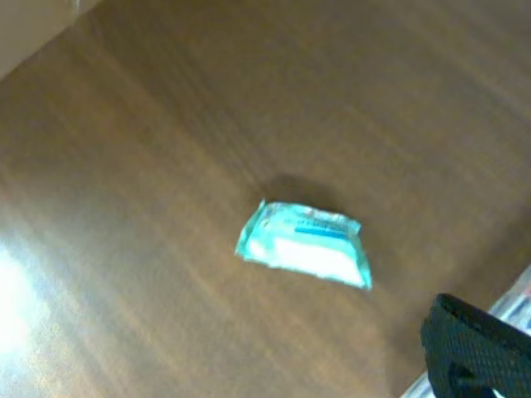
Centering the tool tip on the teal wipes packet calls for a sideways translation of 3 inches right.
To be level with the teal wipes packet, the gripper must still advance 10 inches.
